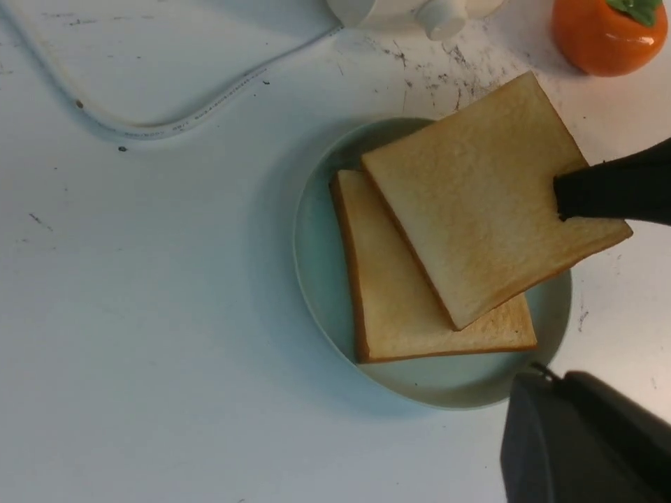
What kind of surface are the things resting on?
A white, scuffed surface
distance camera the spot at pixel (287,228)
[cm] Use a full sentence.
The distance from the camera to the spot at pixel (287,228) comes out to 37.5 centimetres.
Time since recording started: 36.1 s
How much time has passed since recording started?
36.1 seconds have passed since recording started.
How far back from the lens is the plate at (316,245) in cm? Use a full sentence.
Looking through the camera, the plate at (316,245) is about 37.7 centimetres away.
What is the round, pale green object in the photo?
It is a plate.
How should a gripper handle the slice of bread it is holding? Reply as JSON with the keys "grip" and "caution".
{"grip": "hold it lightly near one edge", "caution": "avoid squeezing hard, as it could be crushed or torn"}
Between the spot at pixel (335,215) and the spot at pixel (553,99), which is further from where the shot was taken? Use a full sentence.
For the spot at pixel (553,99) versus the spot at pixel (335,215), the deeper object is the spot at pixel (553,99).
